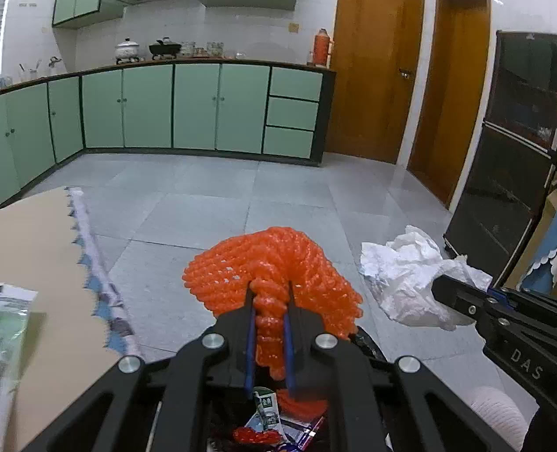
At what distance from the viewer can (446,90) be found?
6.403 ft

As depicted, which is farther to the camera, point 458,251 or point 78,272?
point 458,251

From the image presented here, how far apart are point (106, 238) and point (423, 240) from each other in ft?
4.099

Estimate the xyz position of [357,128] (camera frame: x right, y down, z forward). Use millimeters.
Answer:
(791, -971, 2497)

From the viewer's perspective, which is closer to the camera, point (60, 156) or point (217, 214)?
point (217, 214)

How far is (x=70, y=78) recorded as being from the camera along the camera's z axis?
4.928 ft

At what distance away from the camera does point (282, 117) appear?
1915 millimetres

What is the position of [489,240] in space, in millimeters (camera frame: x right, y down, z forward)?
(991, 67, 980)

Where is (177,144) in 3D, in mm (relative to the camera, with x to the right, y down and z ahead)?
(-812, -664, 2013)

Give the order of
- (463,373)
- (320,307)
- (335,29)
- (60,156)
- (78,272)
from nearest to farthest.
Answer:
(320,307), (78,272), (463,373), (60,156), (335,29)

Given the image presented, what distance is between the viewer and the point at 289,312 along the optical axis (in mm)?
97

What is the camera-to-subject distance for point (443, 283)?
0.149 m

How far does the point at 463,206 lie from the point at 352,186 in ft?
2.874

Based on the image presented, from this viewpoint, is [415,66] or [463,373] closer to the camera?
[463,373]

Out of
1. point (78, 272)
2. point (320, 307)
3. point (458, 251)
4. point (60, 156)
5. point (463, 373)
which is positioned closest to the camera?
point (320, 307)

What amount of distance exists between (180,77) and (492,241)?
223.9cm

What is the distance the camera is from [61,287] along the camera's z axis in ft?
0.619

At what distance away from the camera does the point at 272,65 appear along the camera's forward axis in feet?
5.587

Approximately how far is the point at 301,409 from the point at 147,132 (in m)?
2.187

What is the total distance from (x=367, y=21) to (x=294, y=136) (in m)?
1.454

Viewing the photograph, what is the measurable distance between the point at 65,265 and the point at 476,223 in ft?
4.826

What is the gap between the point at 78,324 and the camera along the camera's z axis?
0.165 m

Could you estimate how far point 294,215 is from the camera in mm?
1436
